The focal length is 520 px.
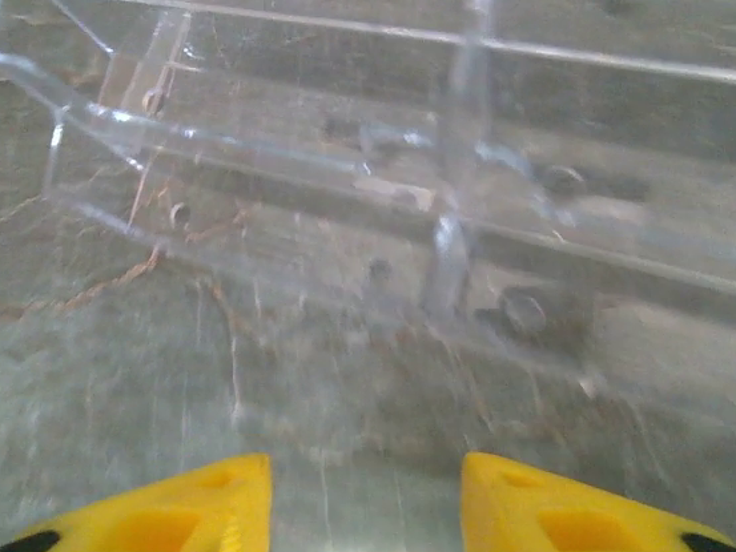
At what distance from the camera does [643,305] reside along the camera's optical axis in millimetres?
113

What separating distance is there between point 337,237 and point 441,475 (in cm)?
6.4

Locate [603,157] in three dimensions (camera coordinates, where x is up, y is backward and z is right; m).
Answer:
(0.027, -0.118, 0.054)

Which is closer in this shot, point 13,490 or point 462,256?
point 462,256

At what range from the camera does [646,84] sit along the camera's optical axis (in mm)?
117

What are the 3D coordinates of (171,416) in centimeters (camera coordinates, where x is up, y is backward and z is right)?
(-4.0, -14.6, -5.6)

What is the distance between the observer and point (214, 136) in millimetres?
150

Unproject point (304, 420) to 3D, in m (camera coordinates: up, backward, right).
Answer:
(-0.038, -0.135, -0.017)

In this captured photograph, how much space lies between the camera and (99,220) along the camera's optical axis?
16.1cm

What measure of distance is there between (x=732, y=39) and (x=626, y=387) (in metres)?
0.079

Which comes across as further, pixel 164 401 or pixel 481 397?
pixel 164 401

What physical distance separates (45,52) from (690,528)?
214 millimetres

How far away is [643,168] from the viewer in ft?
0.380

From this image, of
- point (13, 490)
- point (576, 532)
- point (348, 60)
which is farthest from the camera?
point (13, 490)

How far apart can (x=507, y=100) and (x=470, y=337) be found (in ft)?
0.190

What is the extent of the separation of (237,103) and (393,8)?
0.050m

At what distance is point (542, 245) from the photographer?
12.1 centimetres

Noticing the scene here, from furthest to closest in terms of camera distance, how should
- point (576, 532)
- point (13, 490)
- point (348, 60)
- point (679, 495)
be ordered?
point (13, 490) > point (348, 60) > point (679, 495) > point (576, 532)

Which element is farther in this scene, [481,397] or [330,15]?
[330,15]

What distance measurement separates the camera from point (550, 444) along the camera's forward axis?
11.7cm

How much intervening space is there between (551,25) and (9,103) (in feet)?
0.573

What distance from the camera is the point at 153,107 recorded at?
158 mm

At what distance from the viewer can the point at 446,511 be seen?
0.401ft
